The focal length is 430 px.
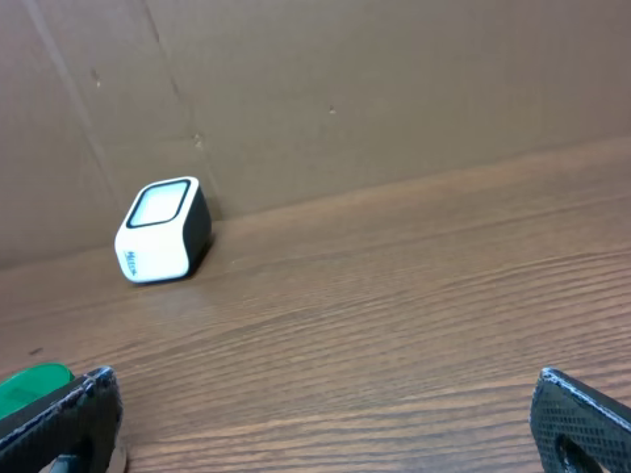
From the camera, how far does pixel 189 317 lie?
441mm

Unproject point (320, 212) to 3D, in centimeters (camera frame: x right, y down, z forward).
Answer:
(0.7, -3.3, 58.7)

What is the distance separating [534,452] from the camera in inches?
9.38

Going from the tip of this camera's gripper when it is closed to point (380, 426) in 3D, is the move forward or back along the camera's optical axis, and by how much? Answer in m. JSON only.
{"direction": "forward", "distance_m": 0.183}

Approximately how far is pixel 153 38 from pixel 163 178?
0.187 meters

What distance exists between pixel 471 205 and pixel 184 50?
40.8 centimetres

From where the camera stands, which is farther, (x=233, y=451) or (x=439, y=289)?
(x=439, y=289)

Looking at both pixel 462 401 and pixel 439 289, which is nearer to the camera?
pixel 462 401

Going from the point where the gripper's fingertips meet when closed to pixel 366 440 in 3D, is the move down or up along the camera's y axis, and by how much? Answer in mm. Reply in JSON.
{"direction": "down", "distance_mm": 96}

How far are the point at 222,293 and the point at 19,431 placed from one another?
406 mm

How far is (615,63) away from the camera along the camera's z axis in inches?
21.14

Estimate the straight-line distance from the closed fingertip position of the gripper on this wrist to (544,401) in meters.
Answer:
0.047

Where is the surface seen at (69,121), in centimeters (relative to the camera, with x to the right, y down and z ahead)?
(-34.1, -15.9, 59.1)

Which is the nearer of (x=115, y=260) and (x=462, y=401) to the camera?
(x=462, y=401)

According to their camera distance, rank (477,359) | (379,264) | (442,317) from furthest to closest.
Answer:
(379,264)
(442,317)
(477,359)

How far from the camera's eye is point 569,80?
548 millimetres

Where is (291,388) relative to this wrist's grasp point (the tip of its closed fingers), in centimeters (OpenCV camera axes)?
(-2.0, 8.1, 23.1)

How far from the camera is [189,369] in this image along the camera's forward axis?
372 millimetres

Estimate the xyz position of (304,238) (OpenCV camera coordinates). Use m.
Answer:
(-0.014, 0.003, 0.532)

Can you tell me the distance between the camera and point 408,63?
54.4 centimetres

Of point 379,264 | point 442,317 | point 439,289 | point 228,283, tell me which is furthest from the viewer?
point 228,283

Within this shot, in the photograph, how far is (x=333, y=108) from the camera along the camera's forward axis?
57.4 cm

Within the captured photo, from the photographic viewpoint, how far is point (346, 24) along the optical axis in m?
0.525

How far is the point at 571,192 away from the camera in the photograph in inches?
18.58

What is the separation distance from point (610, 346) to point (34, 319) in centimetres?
58.9

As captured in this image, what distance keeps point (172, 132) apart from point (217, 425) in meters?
0.419

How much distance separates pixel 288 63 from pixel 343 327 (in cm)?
35.6
